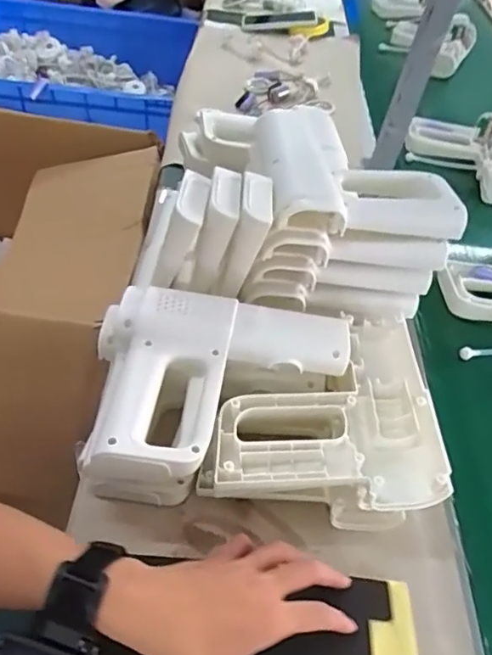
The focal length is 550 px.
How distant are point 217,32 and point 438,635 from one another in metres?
1.21

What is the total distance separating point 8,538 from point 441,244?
455 mm

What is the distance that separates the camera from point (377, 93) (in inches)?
54.64

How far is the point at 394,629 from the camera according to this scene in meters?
0.42

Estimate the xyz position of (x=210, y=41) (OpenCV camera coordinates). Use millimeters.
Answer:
(-77, -597, 1200)

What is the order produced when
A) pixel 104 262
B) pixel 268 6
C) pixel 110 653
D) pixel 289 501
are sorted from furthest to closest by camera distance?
pixel 268 6 → pixel 104 262 → pixel 289 501 → pixel 110 653

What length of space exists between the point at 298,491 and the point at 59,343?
0.32m

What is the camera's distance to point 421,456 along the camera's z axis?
1.543 ft

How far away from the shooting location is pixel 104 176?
3.002 ft

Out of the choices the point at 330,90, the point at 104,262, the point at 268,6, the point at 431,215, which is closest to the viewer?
the point at 431,215

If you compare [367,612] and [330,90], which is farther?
[330,90]

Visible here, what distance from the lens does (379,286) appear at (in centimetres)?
57.2

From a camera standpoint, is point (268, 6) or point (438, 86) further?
point (268, 6)

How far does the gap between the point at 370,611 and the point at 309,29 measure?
1251mm

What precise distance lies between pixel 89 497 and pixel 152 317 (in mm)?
174

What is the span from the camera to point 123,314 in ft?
1.56

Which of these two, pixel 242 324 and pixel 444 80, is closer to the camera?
pixel 242 324

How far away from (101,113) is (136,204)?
17.00 inches

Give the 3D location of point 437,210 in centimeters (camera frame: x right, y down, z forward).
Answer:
(18.2, -11.0, 54.4)

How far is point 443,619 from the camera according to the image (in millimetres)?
439

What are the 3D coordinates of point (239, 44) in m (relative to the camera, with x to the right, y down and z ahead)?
(-0.017, -0.591, 1.200)

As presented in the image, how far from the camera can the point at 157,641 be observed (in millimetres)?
323

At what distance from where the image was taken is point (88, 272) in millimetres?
799
